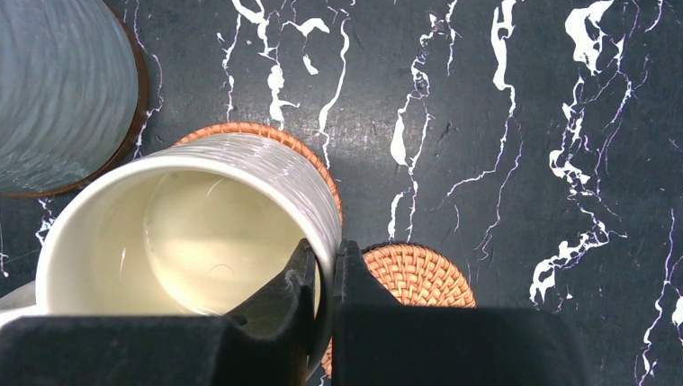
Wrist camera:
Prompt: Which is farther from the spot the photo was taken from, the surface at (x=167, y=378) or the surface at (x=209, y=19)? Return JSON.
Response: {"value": "surface at (x=209, y=19)"}

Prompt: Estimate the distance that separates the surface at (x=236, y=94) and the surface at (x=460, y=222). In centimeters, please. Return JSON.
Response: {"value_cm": 14.5}

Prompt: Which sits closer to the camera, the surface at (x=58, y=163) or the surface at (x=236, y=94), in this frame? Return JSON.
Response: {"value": "surface at (x=58, y=163)"}

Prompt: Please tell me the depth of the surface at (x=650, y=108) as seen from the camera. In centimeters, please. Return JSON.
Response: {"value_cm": 23.7}

